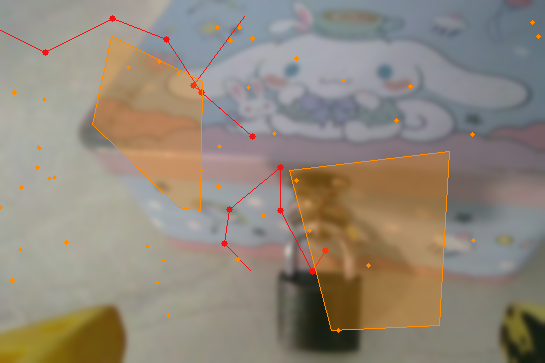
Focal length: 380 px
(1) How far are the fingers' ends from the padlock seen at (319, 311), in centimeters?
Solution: roughly 5.0cm
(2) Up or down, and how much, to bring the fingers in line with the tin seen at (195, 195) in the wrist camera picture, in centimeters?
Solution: up 0.4cm
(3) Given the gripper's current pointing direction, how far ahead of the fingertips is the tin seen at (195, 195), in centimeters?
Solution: roughly 5.9cm
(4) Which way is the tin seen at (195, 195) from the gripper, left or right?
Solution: left
